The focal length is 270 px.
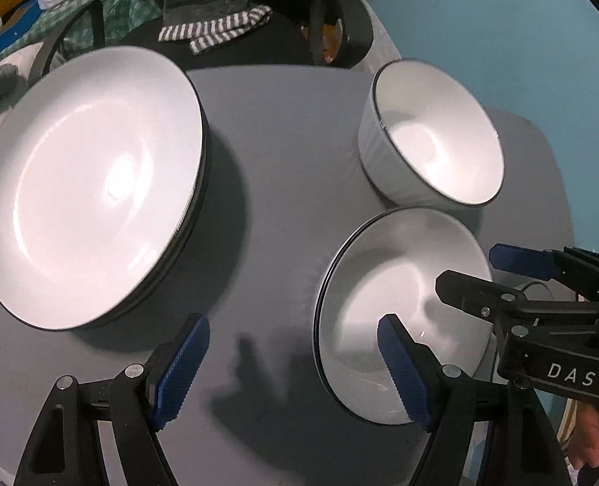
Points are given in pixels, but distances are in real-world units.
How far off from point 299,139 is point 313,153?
0.014 m

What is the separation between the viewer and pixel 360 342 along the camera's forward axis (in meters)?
0.164

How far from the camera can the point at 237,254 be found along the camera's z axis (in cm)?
16.2

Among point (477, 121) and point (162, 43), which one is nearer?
point (477, 121)

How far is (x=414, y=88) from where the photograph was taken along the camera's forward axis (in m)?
0.166

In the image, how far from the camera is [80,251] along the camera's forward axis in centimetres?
12.6

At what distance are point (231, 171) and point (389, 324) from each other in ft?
0.438

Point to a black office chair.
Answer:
(337, 30)

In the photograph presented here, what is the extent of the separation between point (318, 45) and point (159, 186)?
0.528 meters

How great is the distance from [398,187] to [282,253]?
83 mm

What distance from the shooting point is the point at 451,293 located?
12.2 centimetres

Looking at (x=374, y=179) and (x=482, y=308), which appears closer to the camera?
(x=482, y=308)

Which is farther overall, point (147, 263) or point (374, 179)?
point (374, 179)

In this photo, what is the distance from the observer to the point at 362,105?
0.199 m

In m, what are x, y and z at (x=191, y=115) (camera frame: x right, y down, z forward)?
(-0.057, -0.068, 0.122)

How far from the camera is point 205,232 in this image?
16.0 cm

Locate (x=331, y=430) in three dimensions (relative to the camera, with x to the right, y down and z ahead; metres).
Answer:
(0.024, 0.134, 0.156)

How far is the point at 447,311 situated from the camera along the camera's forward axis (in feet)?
0.511
